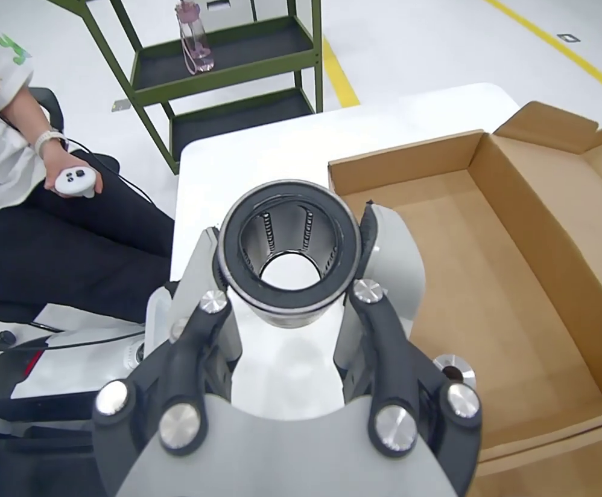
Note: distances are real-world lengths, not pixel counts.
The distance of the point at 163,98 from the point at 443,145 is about 896 mm.
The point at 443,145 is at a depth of 358 mm.
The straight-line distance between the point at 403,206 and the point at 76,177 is 550 mm.
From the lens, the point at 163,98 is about 890 mm away.
